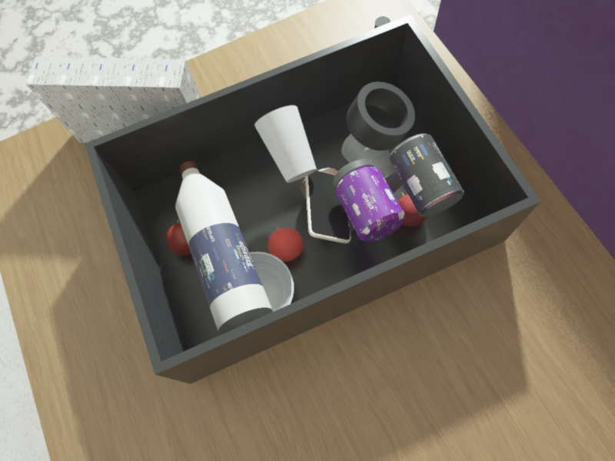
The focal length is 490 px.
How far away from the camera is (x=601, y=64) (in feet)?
3.04

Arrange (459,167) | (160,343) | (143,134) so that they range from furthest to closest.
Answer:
(459,167)
(143,134)
(160,343)

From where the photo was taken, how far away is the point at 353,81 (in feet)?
3.08

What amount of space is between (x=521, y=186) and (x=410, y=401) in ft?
1.24

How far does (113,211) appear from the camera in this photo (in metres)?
0.75

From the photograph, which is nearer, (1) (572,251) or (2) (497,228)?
(2) (497,228)

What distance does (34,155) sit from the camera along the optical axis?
1001 millimetres

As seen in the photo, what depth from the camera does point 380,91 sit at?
0.81 metres

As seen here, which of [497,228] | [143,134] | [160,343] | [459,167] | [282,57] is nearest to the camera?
[160,343]

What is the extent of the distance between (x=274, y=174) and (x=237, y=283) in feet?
0.95

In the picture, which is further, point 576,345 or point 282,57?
point 282,57

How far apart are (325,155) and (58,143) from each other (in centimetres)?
55.4

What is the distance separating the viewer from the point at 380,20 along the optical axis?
927mm

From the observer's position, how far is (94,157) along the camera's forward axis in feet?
2.59

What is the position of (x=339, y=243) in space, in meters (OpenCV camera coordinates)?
(0.058, 0.024, 0.887)

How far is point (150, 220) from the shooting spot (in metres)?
0.93

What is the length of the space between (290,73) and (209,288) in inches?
15.43

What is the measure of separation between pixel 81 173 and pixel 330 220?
0.54 metres

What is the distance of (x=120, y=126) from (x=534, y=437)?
2.949 ft

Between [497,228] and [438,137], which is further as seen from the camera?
[438,137]

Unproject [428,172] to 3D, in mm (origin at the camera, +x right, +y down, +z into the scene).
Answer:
(179, -86, 721)

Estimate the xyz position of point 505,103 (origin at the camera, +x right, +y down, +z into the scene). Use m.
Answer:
(0.509, -0.327, 1.256)

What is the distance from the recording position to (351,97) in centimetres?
98.1
